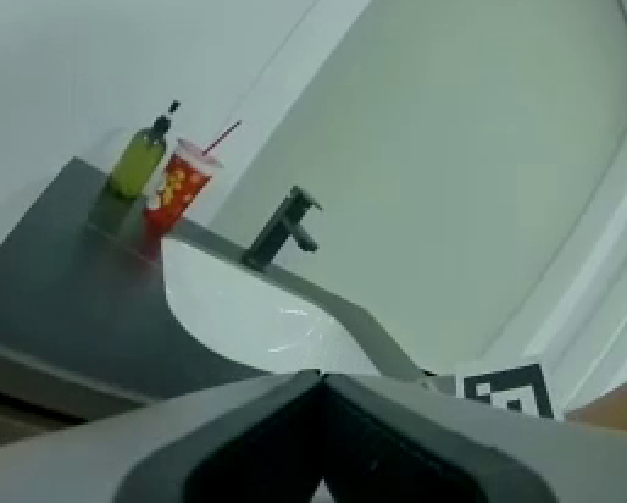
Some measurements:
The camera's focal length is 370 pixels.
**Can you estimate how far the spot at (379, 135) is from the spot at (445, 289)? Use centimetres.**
71.1 cm.

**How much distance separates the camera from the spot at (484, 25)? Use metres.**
0.969 m.

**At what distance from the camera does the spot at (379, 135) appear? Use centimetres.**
99.9 cm.

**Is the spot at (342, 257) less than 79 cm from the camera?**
Nope.

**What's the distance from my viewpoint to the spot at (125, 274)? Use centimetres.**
40.4 cm.

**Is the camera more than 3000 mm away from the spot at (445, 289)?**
Nope.

